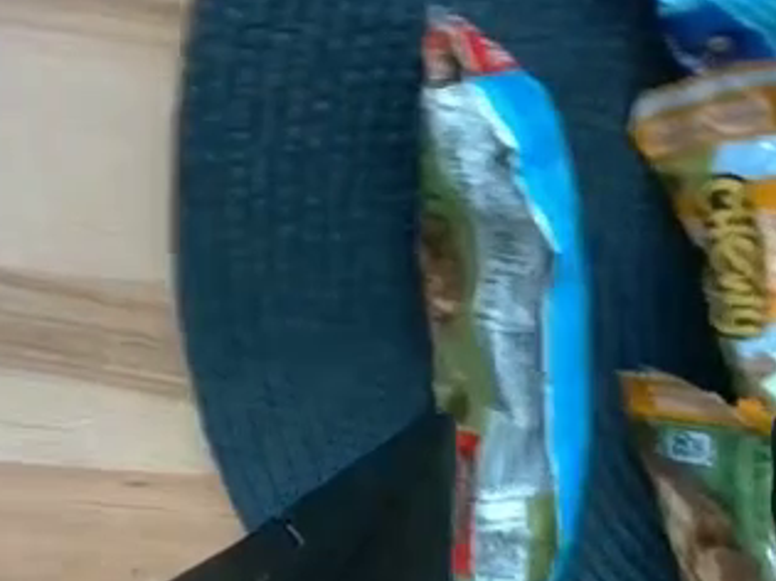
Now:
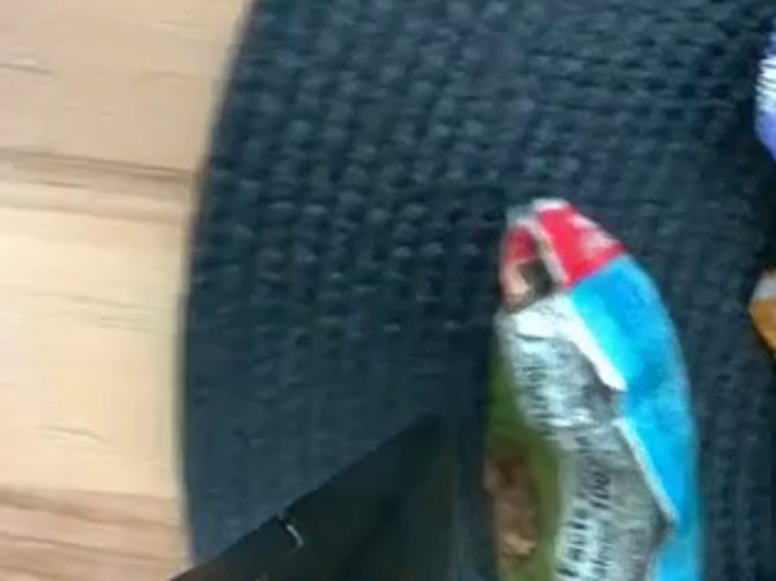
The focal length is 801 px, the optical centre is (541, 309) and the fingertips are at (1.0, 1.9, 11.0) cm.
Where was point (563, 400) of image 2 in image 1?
[474, 161]
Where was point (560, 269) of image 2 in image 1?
[470, 60]
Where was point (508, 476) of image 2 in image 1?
[437, 250]
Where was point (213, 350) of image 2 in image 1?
[200, 154]
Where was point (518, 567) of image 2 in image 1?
[446, 325]
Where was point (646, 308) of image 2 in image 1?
[540, 102]
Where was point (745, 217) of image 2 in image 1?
[621, 52]
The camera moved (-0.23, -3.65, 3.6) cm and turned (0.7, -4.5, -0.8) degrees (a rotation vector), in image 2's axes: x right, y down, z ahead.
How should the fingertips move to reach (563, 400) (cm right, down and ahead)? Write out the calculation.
In image 1: (474, 161)
Lens distortion: small
Without the rotation = (474, 161) rotated by (-0.7, 4.5, 0.8) degrees = (539, 171)
Shift in y = 171 - 400 = -229 px
Pixels from centre = 171 - 309 = -138 px
Depth = (focal length * move down - pixels from centre * move ahead) / shift = (801 * (-3.65) - (-138) * 3.6) / (-229) = (-2923.65 - (-496.8)) / (-229) = -2426.85 / (-229) = 10.6 cm
Right of the camera = (x - centre x) * depth / focal length = (563 - 541) * 10.6 / 801 = 0.3 cm
Down from the camera = (y - centre y) * depth / focal length = (400 - 309) * 10.6 / 801 = 1.2 cm
Offset = (right, down, depth) - fingertips = (0.3, 1.2, 10.6) - (1.0, 1.9, 11.0) = (-0.7, -0.7, -0.4) cm
Would the fingertips close on that exact spot? yes
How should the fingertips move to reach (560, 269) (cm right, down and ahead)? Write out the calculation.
In image 1: (470, 60)
Lens distortion: small
Without the rotation = (470, 60) rotated by (-0.7, 4.5, 0.8) degrees = (537, 71)
Shift in y = 71 - 269 = -198 px
Pixels from centre = 71 - 309 = -238 px
Depth = (focal length * move down - pixels from centre * move ahead) / shift = (801 * (-3.65) - (-238) * 3.6) / (-198) = (-2923.65 - (-856.8)) / (-198) = -2066.85 / (-198) = 10.4 cm
Right of the camera = (x - centre x) * depth / focal length = (560 - 541) * 10.4 / 801 = 0.2 cm
Down from the camera = (y - centre y) * depth / focal length = (269 - 309) * 10.4 / 801 = -0.5 cm
Offset = (right, down, depth) - fingertips = (0.2, -0.5, 10.4) - (1.0, 1.9, 11.0) = (-0.8, -2.4, -0.6) cm
Would the fingertips close on that exact spot? no
